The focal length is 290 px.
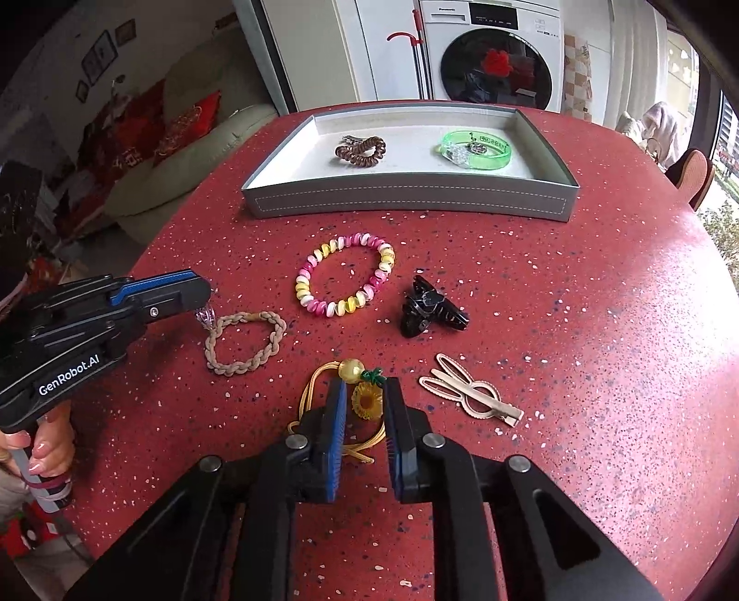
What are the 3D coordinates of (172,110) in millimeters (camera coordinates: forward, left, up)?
(1069, 1135, 1225)

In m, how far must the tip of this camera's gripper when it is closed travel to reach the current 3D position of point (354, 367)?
0.02

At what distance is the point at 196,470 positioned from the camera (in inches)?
2.35

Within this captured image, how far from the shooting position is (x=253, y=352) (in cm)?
17.2

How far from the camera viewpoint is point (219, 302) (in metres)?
0.21

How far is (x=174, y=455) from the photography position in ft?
0.46

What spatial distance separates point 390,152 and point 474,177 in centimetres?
13.6

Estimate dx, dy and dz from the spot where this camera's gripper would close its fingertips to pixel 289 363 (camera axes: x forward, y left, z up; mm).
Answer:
(35, 44, 8)

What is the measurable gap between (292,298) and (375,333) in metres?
0.07

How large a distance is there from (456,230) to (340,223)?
9.3 centimetres

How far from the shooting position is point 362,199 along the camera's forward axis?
0.22m

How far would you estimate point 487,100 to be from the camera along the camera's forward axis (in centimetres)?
88.1

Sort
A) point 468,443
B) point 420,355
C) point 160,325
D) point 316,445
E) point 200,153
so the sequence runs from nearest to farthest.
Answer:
point 316,445, point 468,443, point 420,355, point 160,325, point 200,153

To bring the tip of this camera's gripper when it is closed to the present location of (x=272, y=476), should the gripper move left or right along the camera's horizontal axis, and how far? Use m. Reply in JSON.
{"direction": "left", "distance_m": 0.024}

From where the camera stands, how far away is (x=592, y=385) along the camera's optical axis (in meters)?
0.12

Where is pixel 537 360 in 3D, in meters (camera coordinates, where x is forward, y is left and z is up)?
(0.134, -0.097, -0.025)

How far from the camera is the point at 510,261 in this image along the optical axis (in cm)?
17.3

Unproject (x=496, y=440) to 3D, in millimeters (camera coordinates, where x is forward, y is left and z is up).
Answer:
(118, -66, -61)

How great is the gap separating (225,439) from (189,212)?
321 mm

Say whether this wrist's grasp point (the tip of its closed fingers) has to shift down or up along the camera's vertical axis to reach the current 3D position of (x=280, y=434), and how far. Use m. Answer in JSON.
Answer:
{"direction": "down", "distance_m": 0.028}

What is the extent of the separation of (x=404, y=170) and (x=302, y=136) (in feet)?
0.56

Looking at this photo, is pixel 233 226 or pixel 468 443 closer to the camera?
pixel 468 443

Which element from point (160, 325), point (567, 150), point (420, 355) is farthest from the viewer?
point (567, 150)

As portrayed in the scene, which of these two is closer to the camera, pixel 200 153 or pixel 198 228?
pixel 198 228

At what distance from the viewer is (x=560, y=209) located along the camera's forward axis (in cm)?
17.4

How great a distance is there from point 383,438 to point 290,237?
175 mm

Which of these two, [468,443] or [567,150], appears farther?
[567,150]
